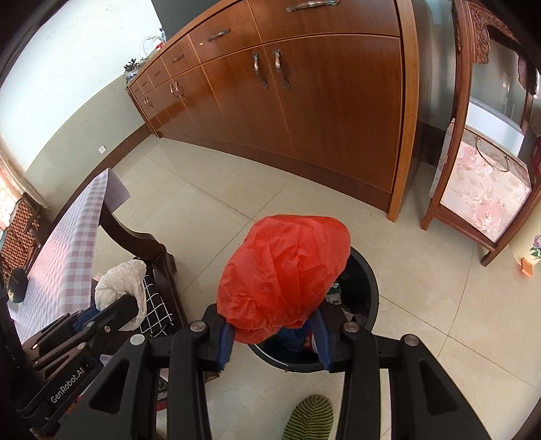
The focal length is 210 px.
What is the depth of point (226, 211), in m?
0.86
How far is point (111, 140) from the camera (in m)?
1.83
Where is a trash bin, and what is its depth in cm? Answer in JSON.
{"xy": [357, 283], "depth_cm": 37.6}
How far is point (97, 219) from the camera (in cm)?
33.2
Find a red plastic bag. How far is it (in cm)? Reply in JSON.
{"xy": [277, 278], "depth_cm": 8.0}
